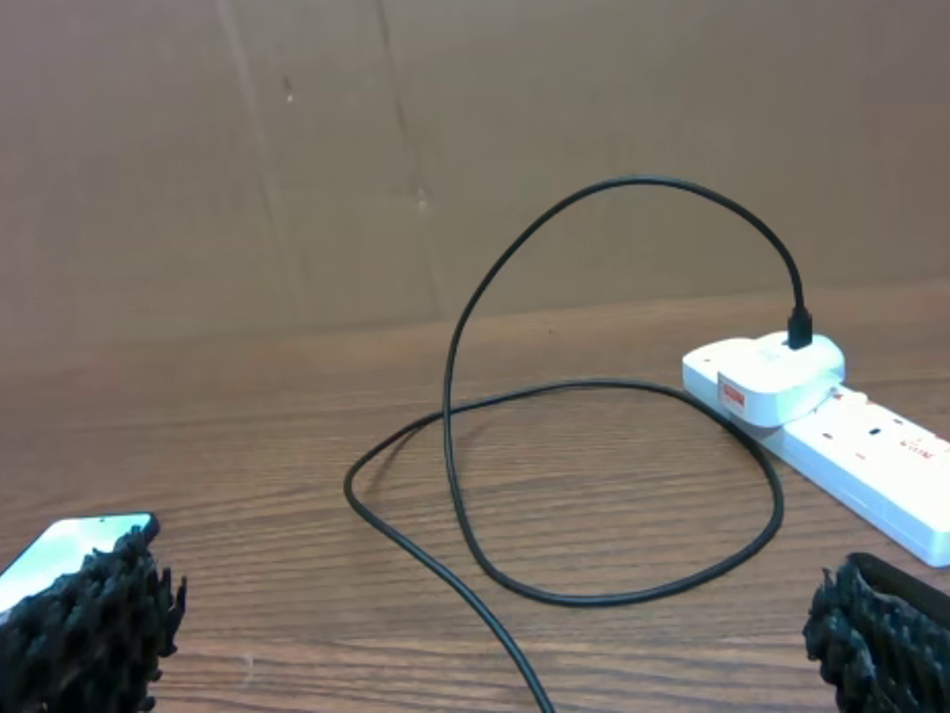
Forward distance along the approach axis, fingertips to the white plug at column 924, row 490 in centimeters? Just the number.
18.9
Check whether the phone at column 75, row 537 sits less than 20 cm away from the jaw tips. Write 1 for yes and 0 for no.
0
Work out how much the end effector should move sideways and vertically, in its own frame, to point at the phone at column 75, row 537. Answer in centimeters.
left 27.1, then down 21.0
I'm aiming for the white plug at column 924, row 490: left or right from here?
right
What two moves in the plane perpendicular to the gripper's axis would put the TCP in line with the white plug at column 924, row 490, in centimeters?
right 19.7, then down 12.6
